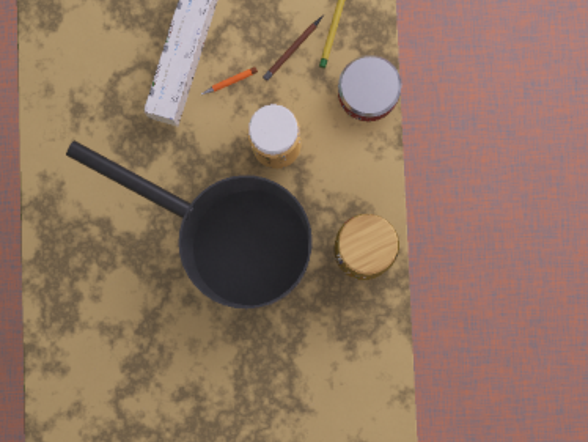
camera-to-jar at pixel (274, 136) distance (m): 1.07
estimated depth of the can at pixel (368, 88) (m): 1.14
distance from camera to the box at pixel (181, 52) (m): 1.15
